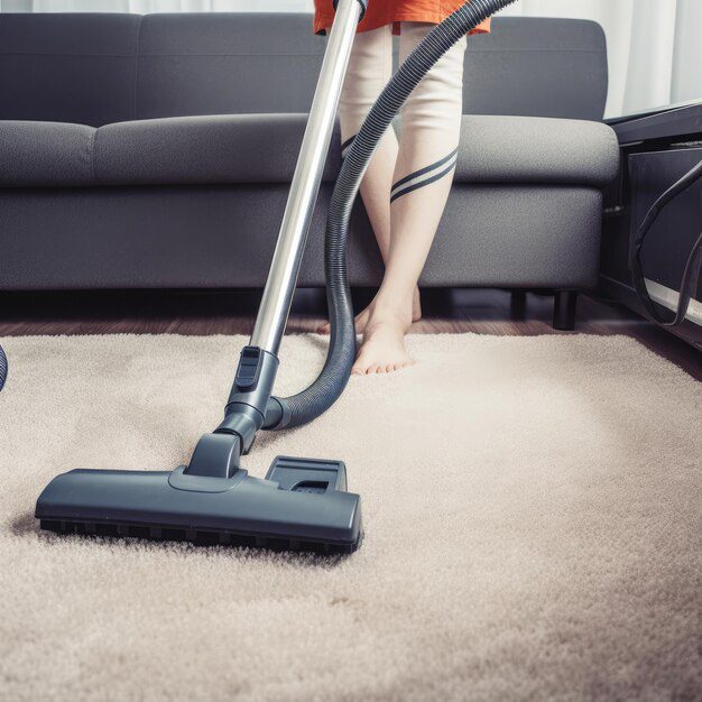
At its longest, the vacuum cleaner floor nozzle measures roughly 0.270 m.
